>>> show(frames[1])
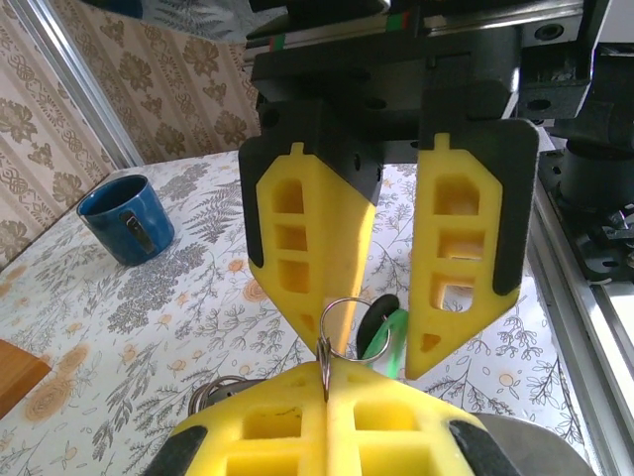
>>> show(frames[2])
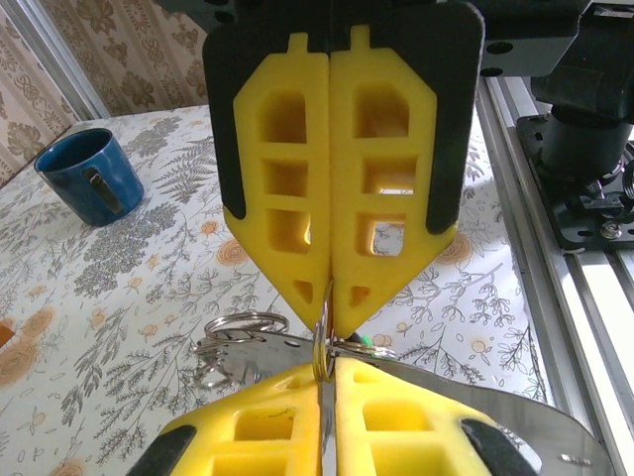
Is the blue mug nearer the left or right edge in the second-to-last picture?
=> left
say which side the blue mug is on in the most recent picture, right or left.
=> left
